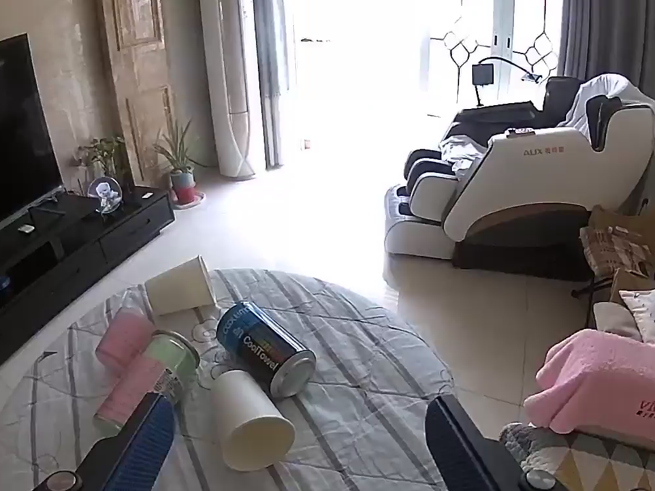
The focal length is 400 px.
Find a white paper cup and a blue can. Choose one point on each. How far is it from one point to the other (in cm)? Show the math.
White paper cup: pixel (256, 437), depth ≈ 34.8 cm
Blue can: pixel (273, 357), depth ≈ 41.3 cm
Gap across the image ≈ 6.5 cm
Depth gap = 41.3 − 34.8 = 6.5 cm
Straight-line distance = √(gap across the image² + depth gap²) = √(6.5² + 6.5²) = 9.2 cm
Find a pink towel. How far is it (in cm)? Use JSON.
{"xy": [618, 384], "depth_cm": 59.1}
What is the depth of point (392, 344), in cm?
49.1
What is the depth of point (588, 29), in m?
1.441
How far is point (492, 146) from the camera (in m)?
1.386
